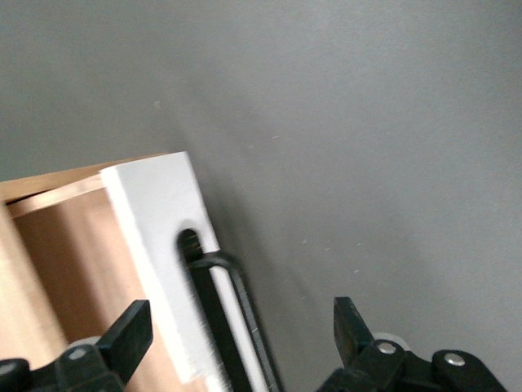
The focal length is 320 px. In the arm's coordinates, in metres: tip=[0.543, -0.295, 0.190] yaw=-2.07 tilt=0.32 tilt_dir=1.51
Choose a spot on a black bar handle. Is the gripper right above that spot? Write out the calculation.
Black bar handle: pixel (253, 323)
Where the gripper would land: (306, 216)
Error right in the image: about -0.010 m
Error up in the image: about -0.033 m
Image right, in the arm's axes = (cos(yaw), sin(yaw)) = (cos(-2.07), sin(-2.07)) = (-0.479, -0.878)
Image up, in the arm's axes = (-sin(yaw), cos(yaw)) = (0.878, -0.479)
Move = error right * image right + error up * image up = -0.010 * (-0.479, -0.878) + (-0.033) * (0.878, -0.479) = (-0.024, 0.025) m
New position = tip + move = (0.543, -0.295) + (-0.024, 0.025) = (0.519, -0.270) m
Distance to move = sqrt((-0.024)^2 + 0.025^2) = 0.035 m
Lined up (within 0.02 m)? 0.035 >= 0.02, so no
